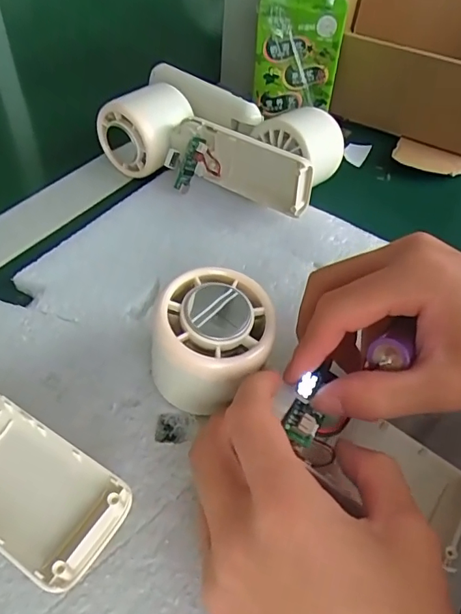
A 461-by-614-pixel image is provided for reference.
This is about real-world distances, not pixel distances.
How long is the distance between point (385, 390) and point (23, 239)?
253 mm

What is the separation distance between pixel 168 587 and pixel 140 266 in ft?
0.60

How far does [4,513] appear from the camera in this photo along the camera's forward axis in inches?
7.71

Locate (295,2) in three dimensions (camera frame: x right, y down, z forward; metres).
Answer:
(0.047, -0.222, 0.360)

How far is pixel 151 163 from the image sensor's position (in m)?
0.36

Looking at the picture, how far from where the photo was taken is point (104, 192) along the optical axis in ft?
1.24

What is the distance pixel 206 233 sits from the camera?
0.34m

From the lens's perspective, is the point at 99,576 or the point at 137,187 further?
the point at 137,187

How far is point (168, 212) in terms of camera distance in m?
0.35

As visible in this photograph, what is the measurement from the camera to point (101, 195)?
37.5 centimetres

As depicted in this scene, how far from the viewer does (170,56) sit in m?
1.67

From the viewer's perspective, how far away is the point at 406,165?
1.316 feet

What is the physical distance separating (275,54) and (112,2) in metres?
1.43

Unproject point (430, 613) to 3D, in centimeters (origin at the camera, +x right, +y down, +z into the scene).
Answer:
(6.2, 9.5, 15.2)

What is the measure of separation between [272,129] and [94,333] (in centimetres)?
18.3

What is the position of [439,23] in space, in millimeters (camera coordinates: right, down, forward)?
(227, -307, 535)

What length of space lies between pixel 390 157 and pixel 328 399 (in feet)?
0.89

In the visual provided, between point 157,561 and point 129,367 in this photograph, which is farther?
point 129,367

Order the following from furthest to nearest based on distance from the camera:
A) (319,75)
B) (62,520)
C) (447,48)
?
(447,48) → (319,75) → (62,520)

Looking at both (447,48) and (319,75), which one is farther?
(447,48)

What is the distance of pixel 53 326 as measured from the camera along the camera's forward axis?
0.901 ft

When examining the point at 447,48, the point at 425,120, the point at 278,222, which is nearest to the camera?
the point at 278,222
